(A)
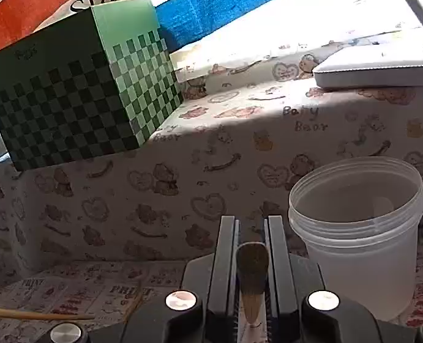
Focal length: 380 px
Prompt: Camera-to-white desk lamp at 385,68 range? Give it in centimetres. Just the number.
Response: 27.3

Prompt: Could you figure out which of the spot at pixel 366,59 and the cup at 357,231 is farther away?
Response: spot at pixel 366,59

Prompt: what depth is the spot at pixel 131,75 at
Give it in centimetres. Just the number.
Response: 33.6

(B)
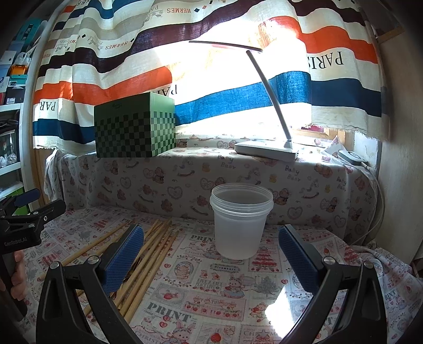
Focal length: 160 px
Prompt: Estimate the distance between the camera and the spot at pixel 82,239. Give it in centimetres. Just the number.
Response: 23.6

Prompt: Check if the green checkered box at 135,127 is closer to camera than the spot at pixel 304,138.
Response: Yep.

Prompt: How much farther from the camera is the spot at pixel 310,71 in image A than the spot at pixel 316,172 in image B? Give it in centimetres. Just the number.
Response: 10.9

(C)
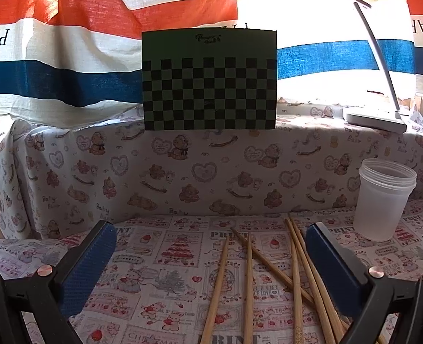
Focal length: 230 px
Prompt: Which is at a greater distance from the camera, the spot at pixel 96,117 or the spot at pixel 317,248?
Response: spot at pixel 96,117

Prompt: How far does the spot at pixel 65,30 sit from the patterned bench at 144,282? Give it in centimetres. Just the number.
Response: 38.0

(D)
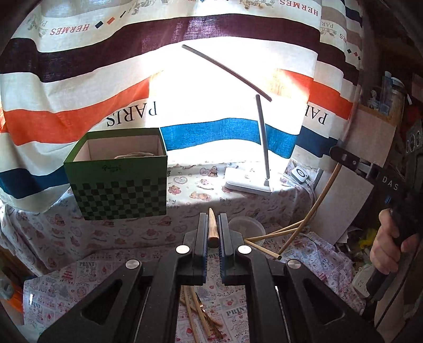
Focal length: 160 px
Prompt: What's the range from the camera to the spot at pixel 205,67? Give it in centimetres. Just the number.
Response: 30.1

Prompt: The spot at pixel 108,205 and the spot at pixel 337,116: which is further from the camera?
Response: spot at pixel 337,116

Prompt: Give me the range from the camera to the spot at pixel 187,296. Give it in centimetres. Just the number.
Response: 28.5

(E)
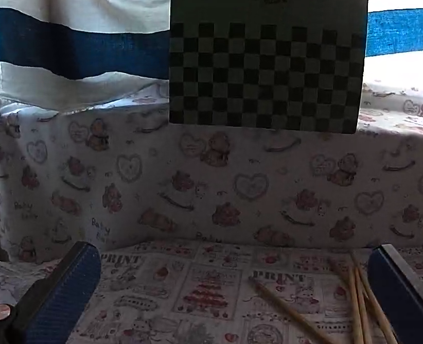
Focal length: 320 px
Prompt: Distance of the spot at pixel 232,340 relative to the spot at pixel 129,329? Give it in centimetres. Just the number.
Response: 8.3

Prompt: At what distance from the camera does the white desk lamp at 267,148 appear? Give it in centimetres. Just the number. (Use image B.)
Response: 29.1

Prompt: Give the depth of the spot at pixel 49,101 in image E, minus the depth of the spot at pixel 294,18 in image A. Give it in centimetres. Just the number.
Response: -5.8

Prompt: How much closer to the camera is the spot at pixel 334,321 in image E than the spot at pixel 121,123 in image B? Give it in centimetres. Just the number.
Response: 5.6

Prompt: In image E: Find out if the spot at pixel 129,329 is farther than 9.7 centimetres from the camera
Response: Yep.

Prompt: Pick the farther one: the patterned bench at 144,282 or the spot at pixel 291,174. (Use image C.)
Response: spot at pixel 291,174

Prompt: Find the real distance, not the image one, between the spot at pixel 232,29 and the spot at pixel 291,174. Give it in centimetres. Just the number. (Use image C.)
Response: 22.5

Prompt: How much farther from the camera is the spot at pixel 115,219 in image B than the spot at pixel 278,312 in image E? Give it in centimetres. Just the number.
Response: 8.0

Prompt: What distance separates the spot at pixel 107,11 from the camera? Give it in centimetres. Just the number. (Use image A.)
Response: 30.2

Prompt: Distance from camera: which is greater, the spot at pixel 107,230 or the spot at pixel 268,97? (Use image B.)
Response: spot at pixel 268,97

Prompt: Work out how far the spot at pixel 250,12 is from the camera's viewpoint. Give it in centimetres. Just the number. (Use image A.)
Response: 38.8

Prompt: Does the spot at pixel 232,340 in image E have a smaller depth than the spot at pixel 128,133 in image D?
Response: Yep.

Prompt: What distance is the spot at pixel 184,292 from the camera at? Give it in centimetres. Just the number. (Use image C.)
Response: 20.9

